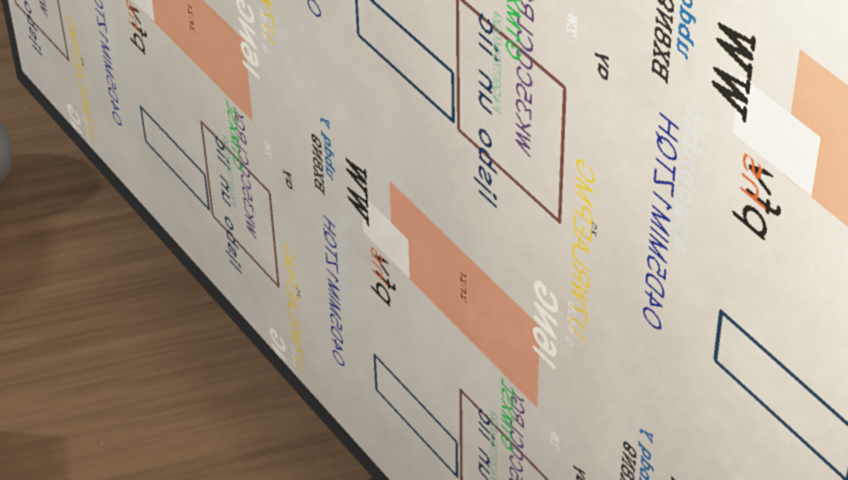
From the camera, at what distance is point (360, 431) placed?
71.4 centimetres

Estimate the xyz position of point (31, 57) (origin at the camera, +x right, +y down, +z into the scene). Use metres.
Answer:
(-0.157, -0.073, 0.845)

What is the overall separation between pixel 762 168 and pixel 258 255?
1.013 ft

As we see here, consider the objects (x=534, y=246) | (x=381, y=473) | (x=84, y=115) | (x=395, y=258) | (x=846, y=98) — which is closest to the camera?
(x=846, y=98)

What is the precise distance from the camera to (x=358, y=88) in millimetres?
595

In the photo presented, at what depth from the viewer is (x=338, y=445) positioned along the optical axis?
87.9 cm

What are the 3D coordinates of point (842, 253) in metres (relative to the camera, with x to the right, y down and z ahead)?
(0.085, 0.003, 0.431)

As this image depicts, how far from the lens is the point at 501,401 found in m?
0.606

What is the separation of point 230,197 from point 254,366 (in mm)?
201

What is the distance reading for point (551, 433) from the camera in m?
0.587

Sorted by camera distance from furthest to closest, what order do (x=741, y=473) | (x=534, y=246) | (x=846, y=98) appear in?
(x=534, y=246) → (x=741, y=473) → (x=846, y=98)

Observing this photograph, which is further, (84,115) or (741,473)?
(84,115)

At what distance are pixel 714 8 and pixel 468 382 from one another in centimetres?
21.3

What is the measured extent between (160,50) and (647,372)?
25.9 centimetres

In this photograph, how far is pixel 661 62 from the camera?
18.01 inches

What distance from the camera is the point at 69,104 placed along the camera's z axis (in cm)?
83.0

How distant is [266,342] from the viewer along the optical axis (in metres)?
0.755

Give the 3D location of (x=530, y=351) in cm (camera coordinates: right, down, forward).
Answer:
(2.9, 3.0, 57.5)

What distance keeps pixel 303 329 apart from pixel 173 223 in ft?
0.305

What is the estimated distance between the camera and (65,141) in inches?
39.94

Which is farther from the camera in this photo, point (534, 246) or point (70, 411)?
point (70, 411)

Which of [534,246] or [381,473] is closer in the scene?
[534,246]

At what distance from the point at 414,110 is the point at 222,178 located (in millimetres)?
164
